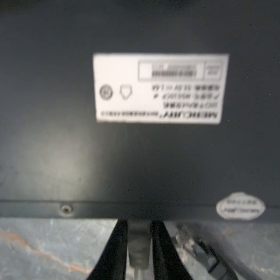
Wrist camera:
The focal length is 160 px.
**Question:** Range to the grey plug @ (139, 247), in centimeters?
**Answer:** approximately 8.6 cm

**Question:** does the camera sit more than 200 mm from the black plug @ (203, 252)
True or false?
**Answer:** false

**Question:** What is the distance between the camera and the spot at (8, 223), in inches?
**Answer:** approximately 4.1 in

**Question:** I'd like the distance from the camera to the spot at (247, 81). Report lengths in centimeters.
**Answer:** approximately 5.4 cm

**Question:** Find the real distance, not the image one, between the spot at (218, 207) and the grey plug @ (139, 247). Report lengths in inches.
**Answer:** approximately 1.8 in

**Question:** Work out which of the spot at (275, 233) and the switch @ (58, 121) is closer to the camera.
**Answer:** the switch @ (58, 121)

